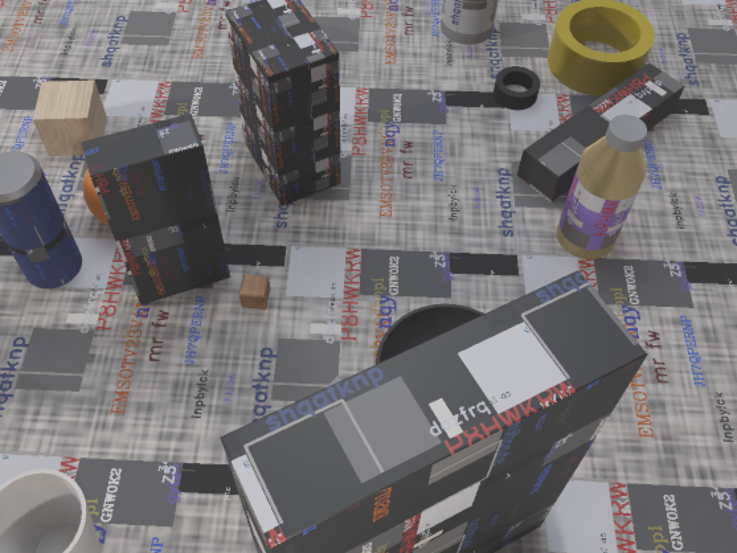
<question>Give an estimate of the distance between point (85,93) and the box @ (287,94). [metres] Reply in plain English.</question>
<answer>The distance from point (85,93) to the box @ (287,94) is 0.249 m.</answer>
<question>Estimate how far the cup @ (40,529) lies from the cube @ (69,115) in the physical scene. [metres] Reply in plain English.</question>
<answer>As the crow flies, the cube @ (69,115) to the cup @ (40,529) is 0.396 m.</answer>
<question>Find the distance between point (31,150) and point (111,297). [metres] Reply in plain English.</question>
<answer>Taking depth into account, point (31,150) and point (111,297) are 0.213 m apart.</answer>
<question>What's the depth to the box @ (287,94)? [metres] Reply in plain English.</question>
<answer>Measured from the camera, the box @ (287,94) is 0.691 m away.</answer>
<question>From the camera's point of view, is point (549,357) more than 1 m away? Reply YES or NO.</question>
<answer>NO.</answer>
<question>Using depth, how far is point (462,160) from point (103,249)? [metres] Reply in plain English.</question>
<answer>Measured in 3D, the distance from point (462,160) to point (103,249) is 0.366 m.</answer>
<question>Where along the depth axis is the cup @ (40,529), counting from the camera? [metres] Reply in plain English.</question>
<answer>The camera sees the cup @ (40,529) at a depth of 0.612 m.</answer>
